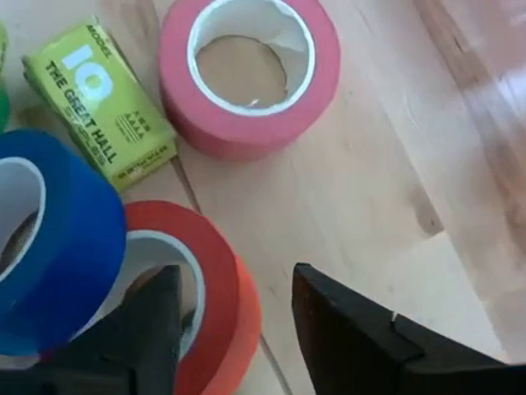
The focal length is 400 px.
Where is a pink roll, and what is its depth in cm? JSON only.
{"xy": [236, 133], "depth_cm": 13.0}
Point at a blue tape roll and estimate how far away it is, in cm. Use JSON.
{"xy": [11, 313], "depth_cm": 8.9}
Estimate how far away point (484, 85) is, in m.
0.17
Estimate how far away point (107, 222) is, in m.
0.10
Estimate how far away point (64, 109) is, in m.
0.13
